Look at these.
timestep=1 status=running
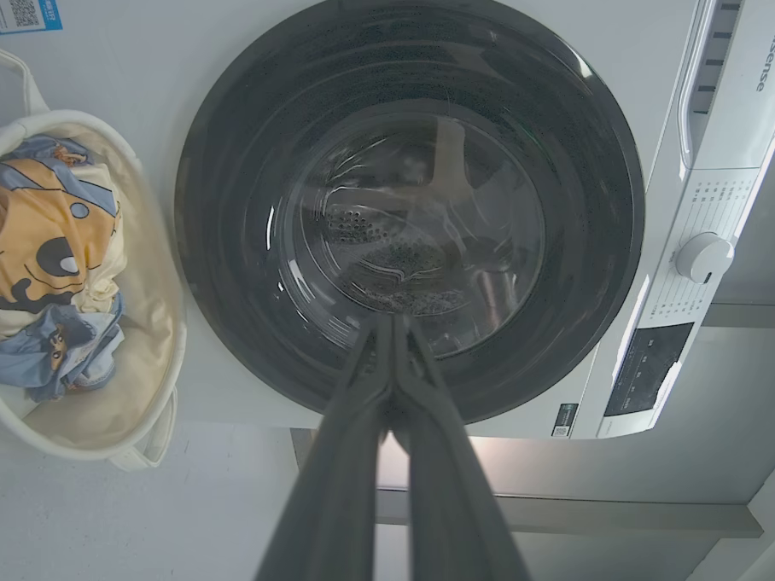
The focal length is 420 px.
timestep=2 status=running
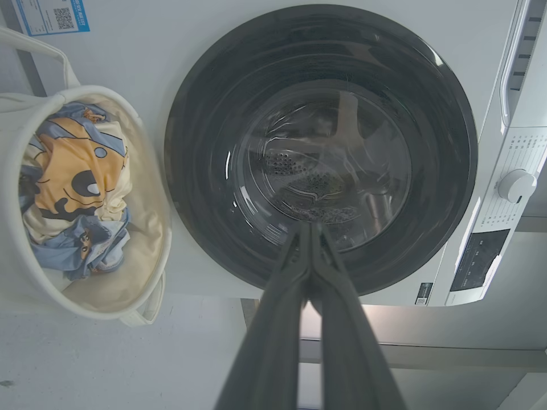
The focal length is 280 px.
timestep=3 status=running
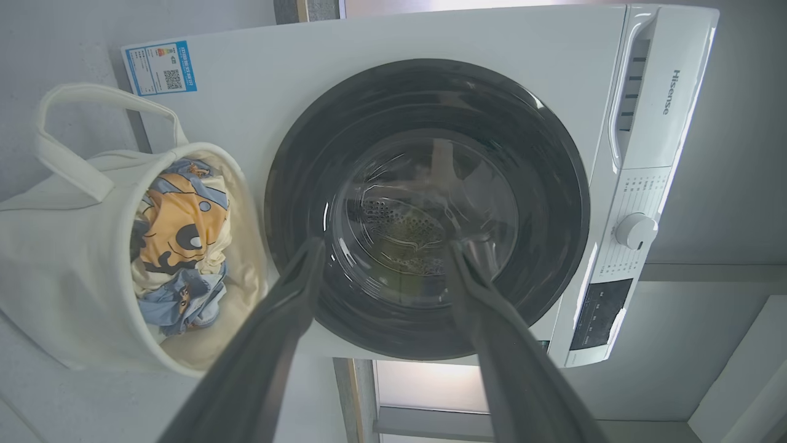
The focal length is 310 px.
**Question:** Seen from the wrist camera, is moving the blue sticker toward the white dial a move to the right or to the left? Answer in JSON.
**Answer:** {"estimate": "right"}

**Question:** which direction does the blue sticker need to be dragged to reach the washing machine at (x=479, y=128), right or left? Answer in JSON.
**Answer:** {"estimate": "right"}

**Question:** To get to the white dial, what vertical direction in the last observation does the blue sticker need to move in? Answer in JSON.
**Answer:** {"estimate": "down"}

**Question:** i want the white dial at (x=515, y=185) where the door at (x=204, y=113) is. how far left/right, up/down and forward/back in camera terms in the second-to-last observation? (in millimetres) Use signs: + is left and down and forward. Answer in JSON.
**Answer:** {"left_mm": 521, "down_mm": -98, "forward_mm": -100}

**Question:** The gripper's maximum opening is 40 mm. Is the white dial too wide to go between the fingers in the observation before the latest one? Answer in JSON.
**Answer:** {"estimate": true}

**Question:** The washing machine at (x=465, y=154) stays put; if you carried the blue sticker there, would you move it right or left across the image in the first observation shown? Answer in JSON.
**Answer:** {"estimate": "right"}

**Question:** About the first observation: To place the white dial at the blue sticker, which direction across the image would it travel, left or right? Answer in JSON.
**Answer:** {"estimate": "left"}

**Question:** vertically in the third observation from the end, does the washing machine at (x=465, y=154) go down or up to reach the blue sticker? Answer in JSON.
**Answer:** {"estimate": "up"}

